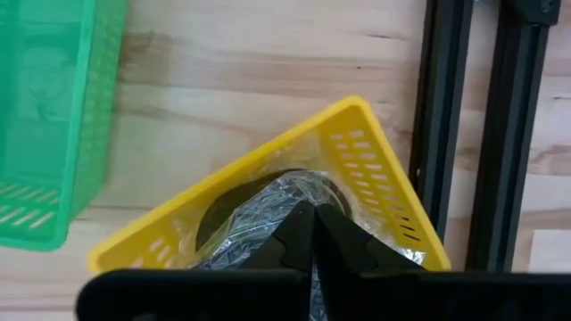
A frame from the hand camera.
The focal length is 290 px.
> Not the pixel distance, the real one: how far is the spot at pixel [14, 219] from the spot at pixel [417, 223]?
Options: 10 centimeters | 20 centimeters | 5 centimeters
20 centimeters
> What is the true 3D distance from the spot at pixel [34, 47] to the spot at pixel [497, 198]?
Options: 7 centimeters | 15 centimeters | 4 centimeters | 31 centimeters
31 centimeters
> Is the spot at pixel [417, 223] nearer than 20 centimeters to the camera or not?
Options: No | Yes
Yes
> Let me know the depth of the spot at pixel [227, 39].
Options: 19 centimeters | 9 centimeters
19 centimeters
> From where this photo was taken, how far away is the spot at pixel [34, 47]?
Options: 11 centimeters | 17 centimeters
17 centimeters
